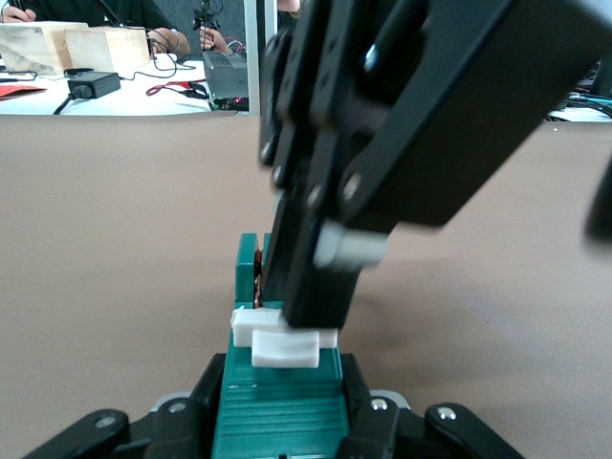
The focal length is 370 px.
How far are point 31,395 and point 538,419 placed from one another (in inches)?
8.35

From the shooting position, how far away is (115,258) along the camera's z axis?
23.9 cm

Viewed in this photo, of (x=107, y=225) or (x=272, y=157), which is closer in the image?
(x=272, y=157)

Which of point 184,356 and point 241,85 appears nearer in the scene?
point 184,356

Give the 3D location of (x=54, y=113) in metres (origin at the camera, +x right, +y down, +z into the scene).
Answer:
(-0.376, -0.177, 0.541)

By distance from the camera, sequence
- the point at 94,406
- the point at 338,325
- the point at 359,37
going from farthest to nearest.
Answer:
the point at 94,406
the point at 338,325
the point at 359,37

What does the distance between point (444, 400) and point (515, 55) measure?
0.140 m

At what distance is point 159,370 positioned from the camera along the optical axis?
167mm

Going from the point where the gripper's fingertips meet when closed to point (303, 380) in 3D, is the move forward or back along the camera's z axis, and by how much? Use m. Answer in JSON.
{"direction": "back", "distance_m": 0.038}

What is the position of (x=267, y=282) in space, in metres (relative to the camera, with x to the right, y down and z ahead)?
(-0.017, 0.020, 0.152)

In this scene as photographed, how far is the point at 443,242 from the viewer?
0.877 feet

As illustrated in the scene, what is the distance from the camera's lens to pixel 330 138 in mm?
98

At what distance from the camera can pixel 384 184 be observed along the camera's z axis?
0.083 meters

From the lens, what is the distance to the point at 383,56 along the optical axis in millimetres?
91

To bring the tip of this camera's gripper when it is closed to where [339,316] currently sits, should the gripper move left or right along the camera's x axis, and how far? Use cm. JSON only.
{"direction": "right", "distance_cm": 2.0}

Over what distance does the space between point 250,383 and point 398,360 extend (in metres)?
0.081

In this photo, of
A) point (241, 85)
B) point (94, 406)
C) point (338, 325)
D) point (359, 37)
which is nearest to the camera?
point (359, 37)

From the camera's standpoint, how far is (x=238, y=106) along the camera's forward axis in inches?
22.65

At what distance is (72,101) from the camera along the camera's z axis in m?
0.606

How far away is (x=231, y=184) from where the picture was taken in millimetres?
342

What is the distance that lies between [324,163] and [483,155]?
3.9cm

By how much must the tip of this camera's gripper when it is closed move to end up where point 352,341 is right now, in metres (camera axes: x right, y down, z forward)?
(0.032, -0.008, 0.021)

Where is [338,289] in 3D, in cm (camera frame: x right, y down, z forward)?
(0.9, 1.7, 11.1)

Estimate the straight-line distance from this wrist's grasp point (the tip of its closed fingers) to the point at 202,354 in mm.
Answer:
42

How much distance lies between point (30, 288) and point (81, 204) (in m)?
0.107

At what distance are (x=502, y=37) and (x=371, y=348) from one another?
149 mm

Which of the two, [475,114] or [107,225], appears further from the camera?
[107,225]
